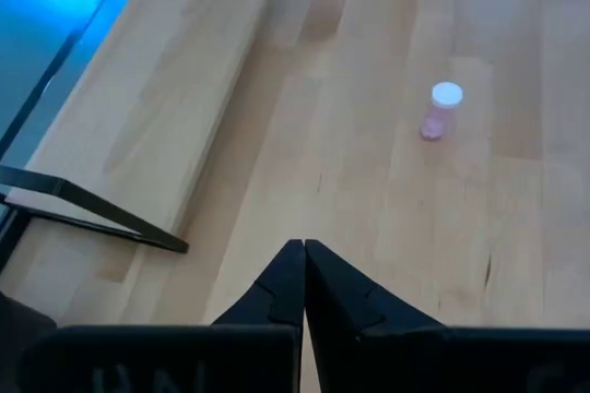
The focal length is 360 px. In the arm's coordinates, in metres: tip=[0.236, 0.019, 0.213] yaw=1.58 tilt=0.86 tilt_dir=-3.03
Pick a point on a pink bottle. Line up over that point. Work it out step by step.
Pink bottle: pixel (447, 92)
Spot straight below the gripper: (313, 346)
Gap right in the picture ≈ 0.137 m
Gap up in the picture ≈ 0.208 m
Picture right, in the arm's axes = (cos(yaw), sin(yaw)) = (cos(1.58), sin(1.58)) = (-0.009, 1.000)
Picture up, in the arm's axes = (-sin(yaw), cos(yaw)) = (-1.000, -0.009)
Move = gap right × picture right + gap up × picture up = 0.137 × (-0.009, 1.000) + 0.208 × (-1.000, -0.009) = (-0.209, 0.135) m
Target = tip + move = (0.236, 0.019) + (-0.209, 0.135) = (0.027, 0.154) m
Distance to move = √((-0.209)² + 0.135²) = 0.249 m
Already lined up (within 0.02 m)? 0.249 ≥ 0.02, so no
